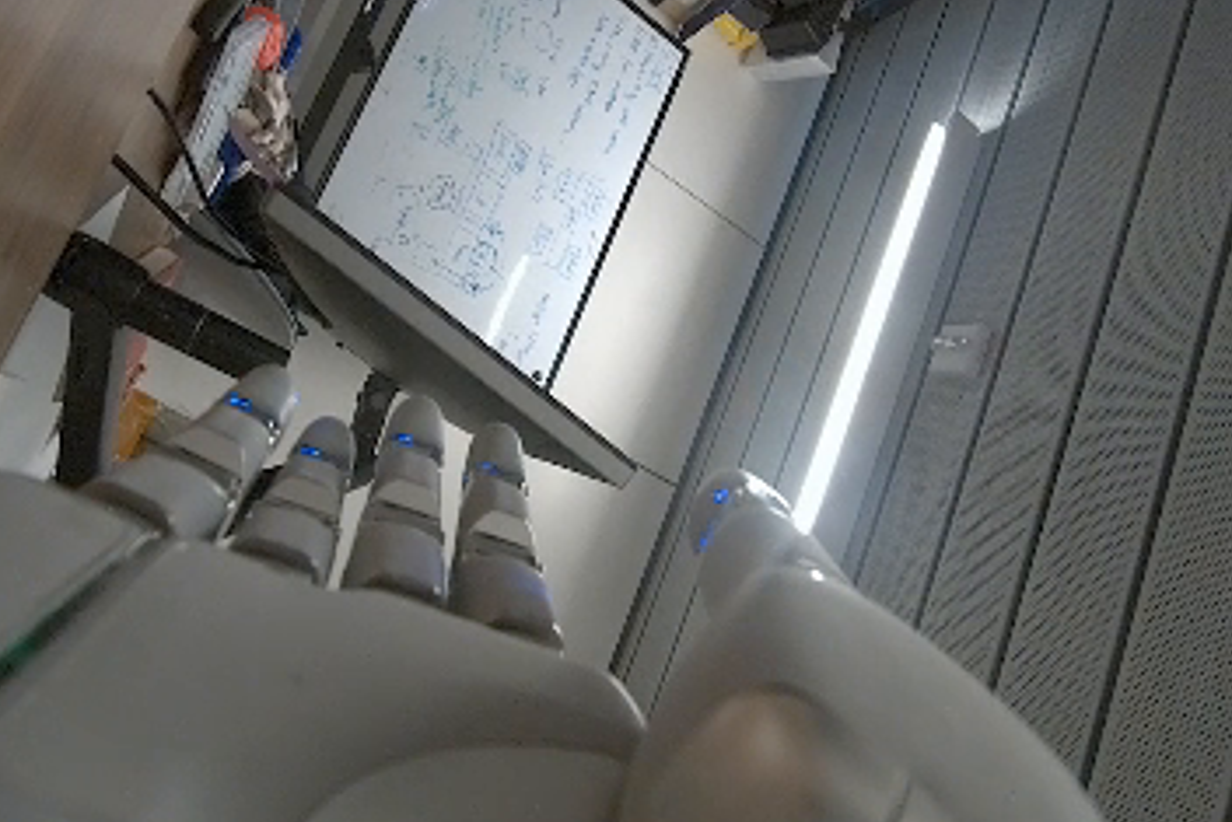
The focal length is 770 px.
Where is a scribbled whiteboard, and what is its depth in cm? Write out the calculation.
Position in the image: (484, 169)
Opposite edges: (381, 70), (629, 192)
Span in pixels = sqrt((629 - 381)^2 + (192 - 70)^2) = 276 px
True span: about 78.2 cm
Depth = focal length * true span / span in pixels = 770 * 78.2 / 276 = 218.2 cm
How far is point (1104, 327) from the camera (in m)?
1.645
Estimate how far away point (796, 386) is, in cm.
245.2
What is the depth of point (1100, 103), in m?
1.893
